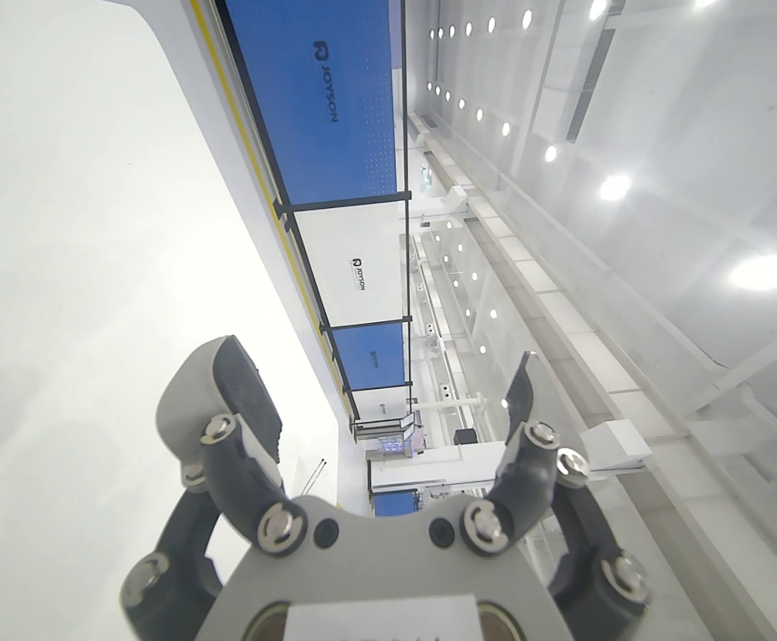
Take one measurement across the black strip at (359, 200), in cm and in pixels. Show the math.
Real span ≈ 106.0 cm
Opposite edges: (281, 210), (412, 195)
Span in the image = sqrt((412 - 281)^2 + (210 - 195)^2) = 132 px
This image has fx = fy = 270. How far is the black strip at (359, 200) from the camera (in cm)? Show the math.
Depth = focal length * real span / span in the image = 270 * 106.0 / 132 = 216.8 cm
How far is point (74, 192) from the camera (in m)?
0.187
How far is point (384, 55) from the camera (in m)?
1.641
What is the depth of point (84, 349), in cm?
18.5
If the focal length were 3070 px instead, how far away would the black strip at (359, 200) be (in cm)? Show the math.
Depth = focal length * real span / span in the image = 3070 * 106.0 / 132 = 2465.3 cm
